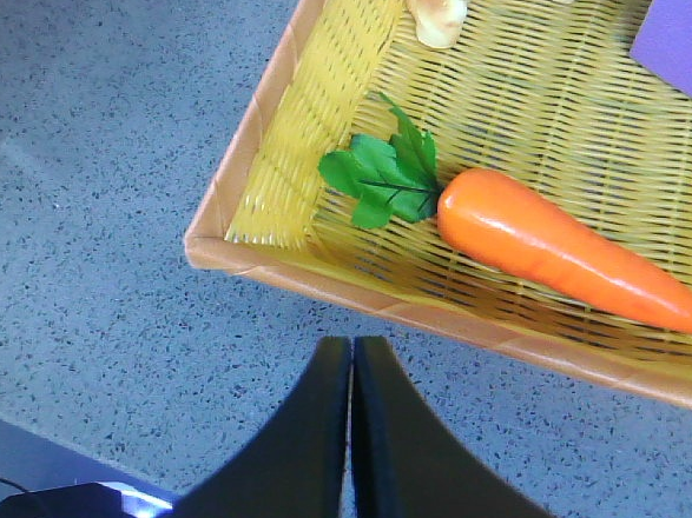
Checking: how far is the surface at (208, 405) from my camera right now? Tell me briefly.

Depth: 28.0 cm.

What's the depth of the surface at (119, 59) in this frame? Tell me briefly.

It's roughly 35.2 cm from the lens.

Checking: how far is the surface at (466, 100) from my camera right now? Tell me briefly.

That's 33.0 cm.

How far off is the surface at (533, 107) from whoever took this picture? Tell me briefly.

Around 32.8 cm.

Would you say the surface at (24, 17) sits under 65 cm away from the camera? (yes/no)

yes

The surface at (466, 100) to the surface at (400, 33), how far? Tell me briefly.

Around 5.9 cm.

